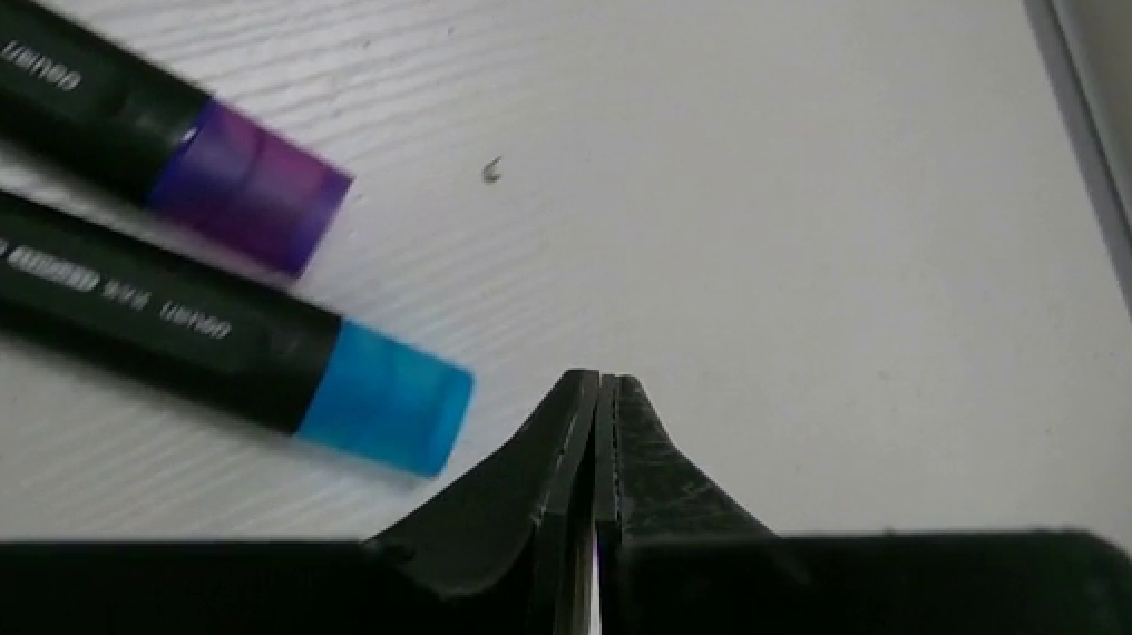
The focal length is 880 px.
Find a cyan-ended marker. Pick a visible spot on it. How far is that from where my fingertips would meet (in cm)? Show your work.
Where the fingertips would meet: at (598, 388), depth: about 14.9 cm
Cyan-ended marker: at (177, 330), depth: about 16.5 cm
Ahead = object depth - fingertip depth = 16.5 - 14.9 = 1.6 cm
Right of the fingertips: about -8.1 cm
Down from the fingertips: about -0.9 cm
Straight-line distance = sqrt(ahead^2 + right^2 + down^2) = sqrt(1.6^2 + (-8.1)^2 + (-0.9)^2) = 8.3 cm
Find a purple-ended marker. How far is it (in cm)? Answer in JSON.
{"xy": [119, 108], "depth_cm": 16.3}
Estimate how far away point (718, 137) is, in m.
0.257
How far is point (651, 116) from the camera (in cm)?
24.5
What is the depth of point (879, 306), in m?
0.282
